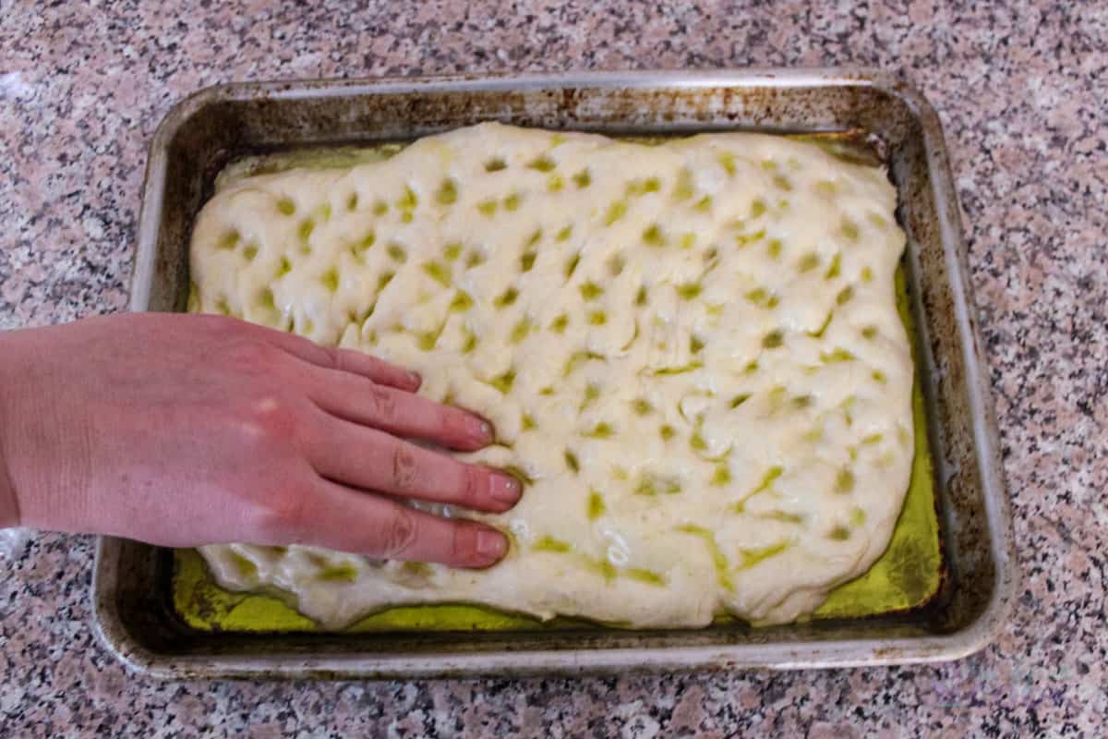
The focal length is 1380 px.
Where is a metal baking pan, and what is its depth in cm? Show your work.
Position in the image: (592, 110)
Edges: (133, 309), (984, 382)
Span in the image = √((984 - 133)² + (382 - 309)²) = 854 px
Physical span ≈ 32.8 cm
Distance = focal length · physical span / span in the image = 1380 · 32.8 / 854 = 53.0 cm
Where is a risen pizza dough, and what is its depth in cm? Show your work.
Position in the image: (602, 361)
Edges: (192, 256), (907, 433)
Span in the image = √((907 - 192)² + (433 - 256)²) = 737 px
Physical span ≈ 27.9 cm
Distance = focal length · physical span / span in the image = 1380 · 27.9 / 737 = 52.2 cm
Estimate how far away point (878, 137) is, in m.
0.576
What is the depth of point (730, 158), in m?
0.550
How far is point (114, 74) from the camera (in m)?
0.618
